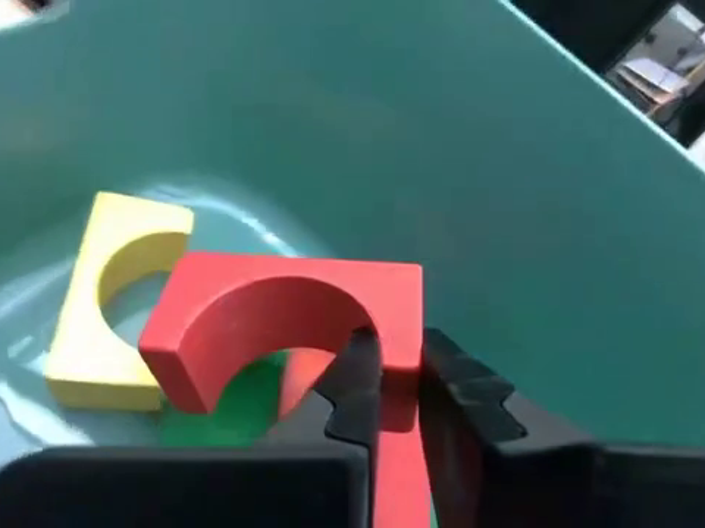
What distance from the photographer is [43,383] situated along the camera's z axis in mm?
142

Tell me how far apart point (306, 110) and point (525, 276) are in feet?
0.311

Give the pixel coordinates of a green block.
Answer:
(223, 414)

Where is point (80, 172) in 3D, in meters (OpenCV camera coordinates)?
(-0.088, -0.030, 0.152)

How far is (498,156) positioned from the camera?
144 mm

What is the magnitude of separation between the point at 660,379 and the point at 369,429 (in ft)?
0.452

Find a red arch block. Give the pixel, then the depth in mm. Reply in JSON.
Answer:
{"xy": [282, 326], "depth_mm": 122}

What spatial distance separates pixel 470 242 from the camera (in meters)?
0.166

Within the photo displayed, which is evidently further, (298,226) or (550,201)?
(298,226)

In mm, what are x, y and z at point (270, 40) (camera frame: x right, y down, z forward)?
(-26, -71, 150)

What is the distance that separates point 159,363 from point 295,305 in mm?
33

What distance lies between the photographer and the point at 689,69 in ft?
9.303

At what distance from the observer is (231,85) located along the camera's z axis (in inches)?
6.37

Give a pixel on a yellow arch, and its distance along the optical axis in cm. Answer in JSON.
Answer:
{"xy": [87, 316], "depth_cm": 13.2}

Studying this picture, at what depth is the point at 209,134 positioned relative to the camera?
0.578 ft

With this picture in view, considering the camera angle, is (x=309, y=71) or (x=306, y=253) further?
(x=306, y=253)

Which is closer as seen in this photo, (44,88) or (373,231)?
(44,88)

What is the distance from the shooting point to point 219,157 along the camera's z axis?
0.185 m

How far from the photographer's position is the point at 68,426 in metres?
0.140

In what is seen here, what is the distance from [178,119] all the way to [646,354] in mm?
177
